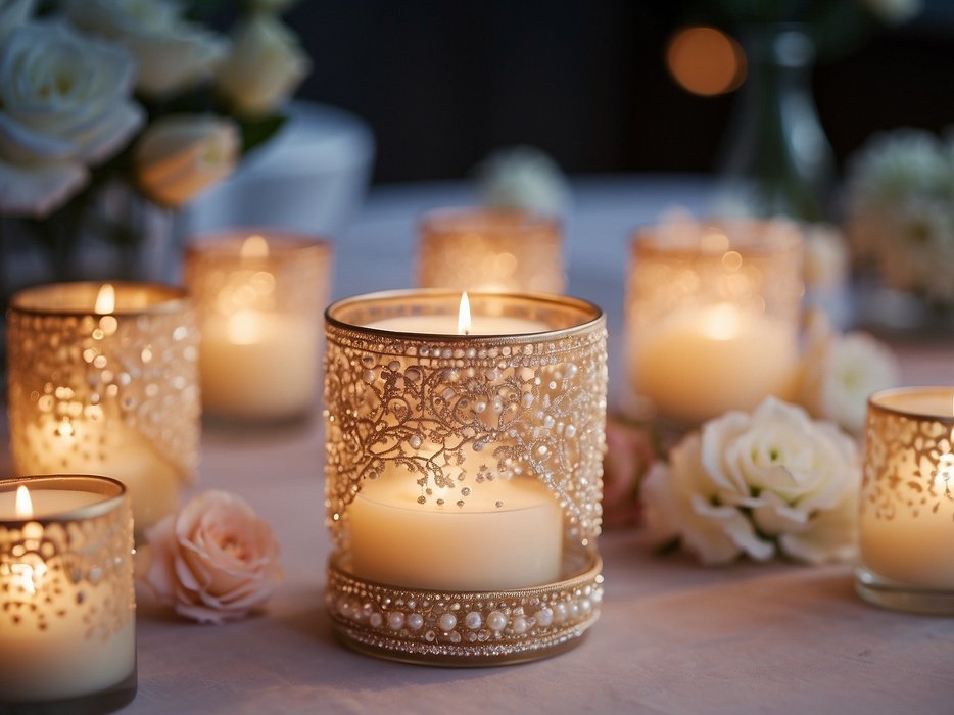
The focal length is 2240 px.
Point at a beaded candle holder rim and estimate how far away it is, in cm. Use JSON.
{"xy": [450, 307], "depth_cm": 81.4}
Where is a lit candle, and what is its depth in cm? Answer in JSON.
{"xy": [106, 388], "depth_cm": 85.0}
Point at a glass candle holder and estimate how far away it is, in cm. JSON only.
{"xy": [465, 472], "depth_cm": 74.4}
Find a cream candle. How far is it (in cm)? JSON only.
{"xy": [34, 598], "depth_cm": 69.0}
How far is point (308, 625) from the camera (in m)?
0.786
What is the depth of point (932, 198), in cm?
116.9
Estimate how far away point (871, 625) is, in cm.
78.8
